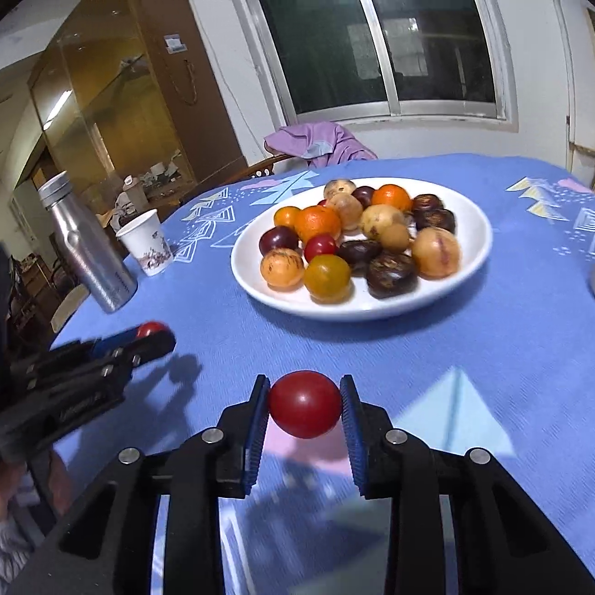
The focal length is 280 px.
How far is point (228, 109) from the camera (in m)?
1.148
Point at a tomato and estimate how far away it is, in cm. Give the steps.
Pixel: (305, 401)
Opposite edges: (305, 370), (305, 438)
Size in pixels = 438 - 370 = 68 px
Actual size ≈ 2.8 cm
Depth = focal length × actual size / size in pixels = 280 × 2.8 / 68 = 11.5 cm
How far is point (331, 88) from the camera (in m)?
1.089
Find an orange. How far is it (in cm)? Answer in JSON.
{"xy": [391, 195], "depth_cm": 26.4}
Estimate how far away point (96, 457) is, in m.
0.176
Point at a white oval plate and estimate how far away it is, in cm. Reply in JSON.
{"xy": [473, 224], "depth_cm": 23.3}
